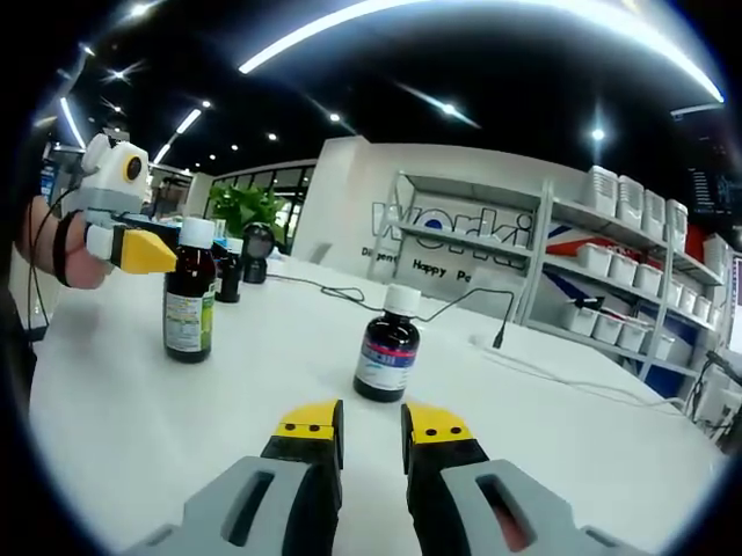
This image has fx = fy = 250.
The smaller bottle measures 4.6 cm across.
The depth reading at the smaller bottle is 18.7 cm.
